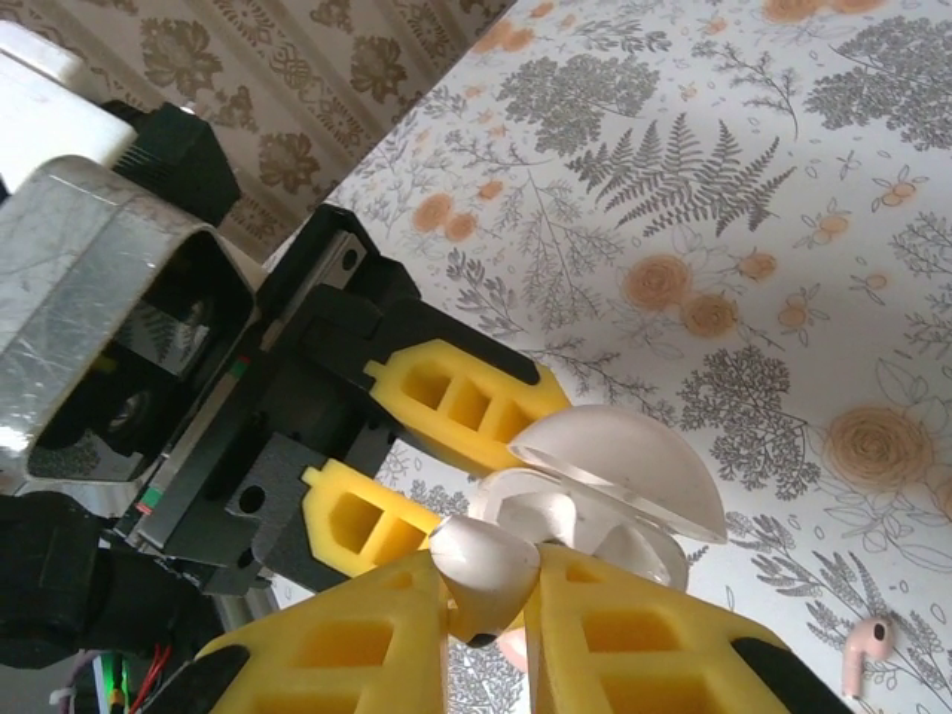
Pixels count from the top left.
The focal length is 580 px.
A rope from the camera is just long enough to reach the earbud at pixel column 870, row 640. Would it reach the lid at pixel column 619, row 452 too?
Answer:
Yes.
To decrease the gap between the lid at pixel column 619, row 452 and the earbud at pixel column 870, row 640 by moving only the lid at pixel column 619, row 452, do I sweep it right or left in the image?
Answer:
Right.
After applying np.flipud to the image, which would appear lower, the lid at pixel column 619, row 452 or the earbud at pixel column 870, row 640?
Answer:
The lid.
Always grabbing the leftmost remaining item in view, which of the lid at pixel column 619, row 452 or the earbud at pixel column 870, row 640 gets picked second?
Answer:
The earbud.
